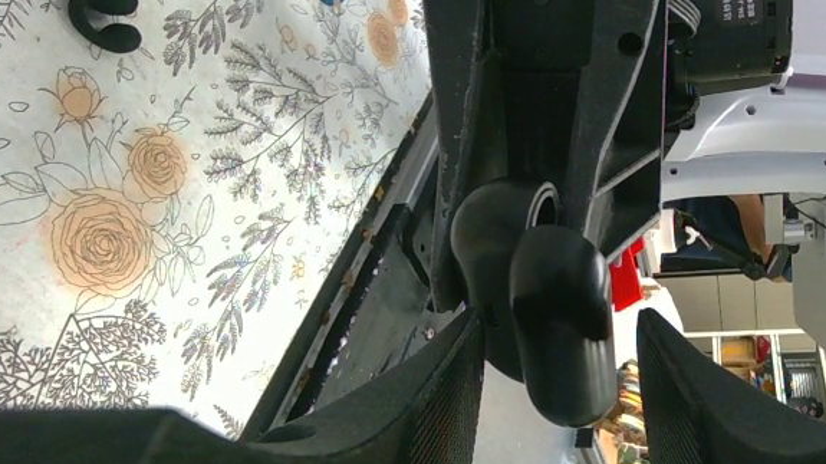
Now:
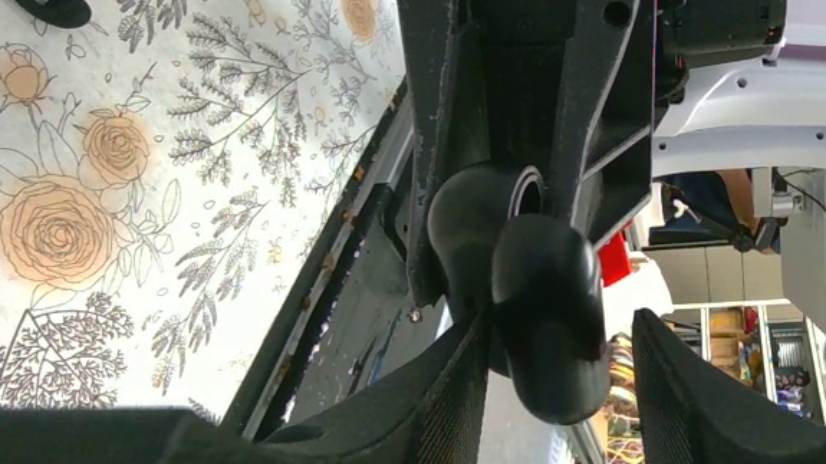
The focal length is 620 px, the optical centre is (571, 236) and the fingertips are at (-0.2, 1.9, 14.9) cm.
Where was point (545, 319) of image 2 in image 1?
[558, 323]
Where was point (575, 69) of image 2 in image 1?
[590, 94]
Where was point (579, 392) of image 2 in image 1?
[587, 392]
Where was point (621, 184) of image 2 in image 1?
[632, 204]
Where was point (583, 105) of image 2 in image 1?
[598, 127]
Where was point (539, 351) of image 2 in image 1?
[552, 355]
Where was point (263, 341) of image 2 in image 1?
[284, 353]
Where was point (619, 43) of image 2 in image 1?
[632, 71]
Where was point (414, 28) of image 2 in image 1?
[441, 54]
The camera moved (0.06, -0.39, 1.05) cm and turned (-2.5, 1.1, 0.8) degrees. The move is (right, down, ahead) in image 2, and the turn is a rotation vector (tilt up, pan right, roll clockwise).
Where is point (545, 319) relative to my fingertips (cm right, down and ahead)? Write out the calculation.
In image 1: (558, 323)
Lens distortion: small
With the camera's turn undone = (558, 323) rotated by (2.5, -1.1, -0.8) degrees = (547, 296)
Disparity in y = 296 - 319 = -23 px
Pixels from centre = 296 - 236 = 60 px
Depth = (focal length · move down - pixels from centre · move ahead) / disparity = (620 · (-0.39) - 60 · 1.05) / (-23) = (-241.8 - 63) / (-23) = -304.8 / (-23) = 13.3 cm
Right of the camera = (x - centre x) · depth / focal length = (545 - 571) · 13.3 / 620 = -0.6 cm
Down from the camera = (y - centre y) · depth / focal length = (319 - 236) · 13.3 / 620 = 1.8 cm
From the fingertips = (right, down, depth) - fingertips = (-0.6, 1.8, 13.3) - (-0.2, 1.9, 14.9) = (-0.4, -0.1, -1.6) cm
Would the fingertips close on that exact spot? maybe
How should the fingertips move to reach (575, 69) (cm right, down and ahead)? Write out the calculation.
In image 1: (590, 94)
Lens distortion: small
With the camera's turn undone = (590, 94) rotated by (2.5, -1.1, -0.8) degrees = (576, 65)
Disparity in y = 65 - 69 = -4 px, too small to triangulate
Estimated depth ≈ 16.6 cm
Right of the camera = (x - centre x) · depth / focal length = (575 - 571) · 16.6 / 620 = 0.1 cm
Down from the camera = (y - centre y) · depth / focal length = (69 - 236) · 16.6 / 620 = -4.5 cm
From the fingertips = (right, down, depth) - fingertips = (0.1, -4.5, 16.6) - (-0.2, 1.9, 14.9) = (0.3, -6.4, 1.7) cm
Would the fingertips close on that exact spot? no
